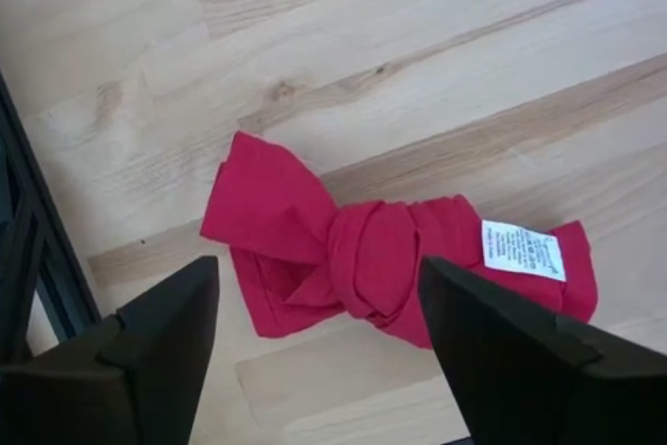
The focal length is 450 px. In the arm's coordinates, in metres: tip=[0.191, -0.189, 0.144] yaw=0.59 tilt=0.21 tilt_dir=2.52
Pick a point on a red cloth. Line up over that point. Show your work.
Red cloth: at (325, 258)
Going straight down, the gripper lands at: (320, 203)
Offset right in the image ≈ 0.004 m
Offset up in the image ≈ -0.029 m
Image right, in the arm's axes = (cos(yaw), sin(yaw)) = (cos(0.59), sin(0.59)) = (0.831, 0.556)
Image up, in the arm's axes = (-sin(yaw), cos(yaw)) = (-0.556, 0.831)
Move = offset right * image right + offset up * image up = 0.004 * (0.831, 0.556) + (-0.029) * (-0.556, 0.831) = (0.019, -0.022) m
New position = tip + move = (0.191, -0.189) + (0.019, -0.022) = (0.210, -0.211) m
Length of the move = sqrt(0.019^2 + (-0.022)^2) = 0.029 m
Lined up to begin with (within 0.02 m)? 0.029 >= 0.02, so no
